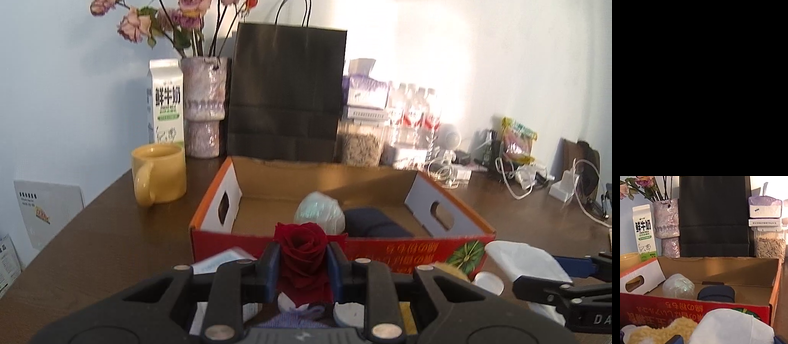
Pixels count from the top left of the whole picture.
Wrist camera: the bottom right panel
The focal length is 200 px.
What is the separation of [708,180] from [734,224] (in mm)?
185

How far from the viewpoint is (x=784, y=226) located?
592 millimetres

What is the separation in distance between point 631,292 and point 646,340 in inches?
10.02

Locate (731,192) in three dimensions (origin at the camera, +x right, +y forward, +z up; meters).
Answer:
(0.085, 0.631, 0.223)

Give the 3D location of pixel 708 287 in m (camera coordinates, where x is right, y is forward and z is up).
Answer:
(0.008, 0.399, -0.056)

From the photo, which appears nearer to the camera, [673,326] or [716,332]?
[716,332]

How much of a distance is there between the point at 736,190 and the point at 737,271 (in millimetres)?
299

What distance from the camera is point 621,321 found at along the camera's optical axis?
0.345 metres

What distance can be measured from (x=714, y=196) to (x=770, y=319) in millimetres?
526

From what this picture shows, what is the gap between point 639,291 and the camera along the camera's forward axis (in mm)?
460

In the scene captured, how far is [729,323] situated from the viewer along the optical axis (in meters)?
0.135

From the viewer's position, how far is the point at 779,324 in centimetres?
29.8

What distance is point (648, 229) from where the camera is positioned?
737 millimetres

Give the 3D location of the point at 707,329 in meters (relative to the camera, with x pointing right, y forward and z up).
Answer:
(0.001, 0.130, -0.047)

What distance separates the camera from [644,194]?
741 millimetres

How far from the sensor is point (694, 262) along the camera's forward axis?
1.651 ft

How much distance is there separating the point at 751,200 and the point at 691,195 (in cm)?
22.3

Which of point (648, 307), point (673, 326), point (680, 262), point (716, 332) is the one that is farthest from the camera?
point (680, 262)

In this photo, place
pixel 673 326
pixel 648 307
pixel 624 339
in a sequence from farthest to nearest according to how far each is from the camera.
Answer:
pixel 648 307 → pixel 624 339 → pixel 673 326

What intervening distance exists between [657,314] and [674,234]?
496 mm

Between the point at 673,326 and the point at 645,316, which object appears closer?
the point at 673,326

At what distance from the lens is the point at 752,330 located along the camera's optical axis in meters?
0.129
